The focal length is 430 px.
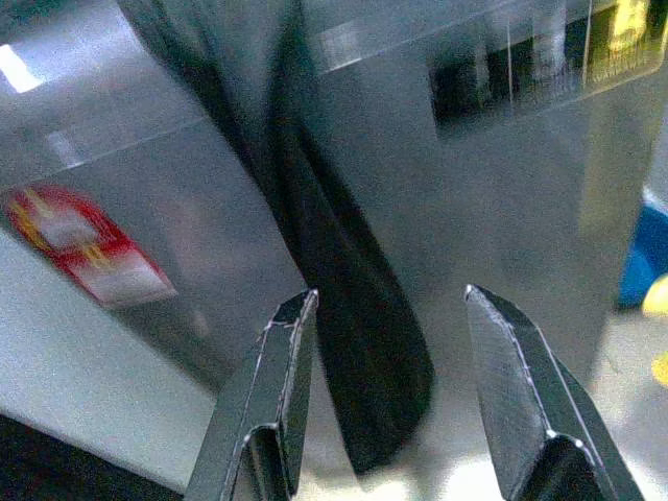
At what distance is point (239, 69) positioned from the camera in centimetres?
22.3

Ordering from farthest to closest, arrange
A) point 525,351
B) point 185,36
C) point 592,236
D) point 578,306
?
point 578,306 > point 592,236 > point 185,36 > point 525,351

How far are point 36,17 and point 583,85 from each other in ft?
1.032

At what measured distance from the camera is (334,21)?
22.1 centimetres

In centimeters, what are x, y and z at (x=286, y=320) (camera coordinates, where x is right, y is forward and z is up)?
(-1.1, 9.2, -1.6)

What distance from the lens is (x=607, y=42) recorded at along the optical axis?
241mm

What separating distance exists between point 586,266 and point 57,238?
17.94 inches

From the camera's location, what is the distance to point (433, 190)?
0.308 metres

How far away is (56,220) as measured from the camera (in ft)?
1.032

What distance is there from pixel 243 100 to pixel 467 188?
171mm

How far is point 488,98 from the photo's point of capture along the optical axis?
0.850 ft

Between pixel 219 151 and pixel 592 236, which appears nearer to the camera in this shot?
pixel 219 151

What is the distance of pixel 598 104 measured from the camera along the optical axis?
0.885ft

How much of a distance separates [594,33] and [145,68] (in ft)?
0.830

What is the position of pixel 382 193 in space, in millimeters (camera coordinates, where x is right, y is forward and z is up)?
(34, 305, 39)

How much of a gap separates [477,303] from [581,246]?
323mm

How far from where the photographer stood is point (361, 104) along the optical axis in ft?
0.839

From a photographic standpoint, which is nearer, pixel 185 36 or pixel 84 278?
pixel 185 36

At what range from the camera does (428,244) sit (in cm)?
35.0

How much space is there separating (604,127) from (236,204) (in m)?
0.260

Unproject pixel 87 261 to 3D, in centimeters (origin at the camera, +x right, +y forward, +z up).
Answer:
(-20.6, 34.9, -1.1)

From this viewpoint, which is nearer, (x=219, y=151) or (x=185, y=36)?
(x=185, y=36)

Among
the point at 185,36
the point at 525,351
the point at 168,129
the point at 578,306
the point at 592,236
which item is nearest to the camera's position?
the point at 525,351
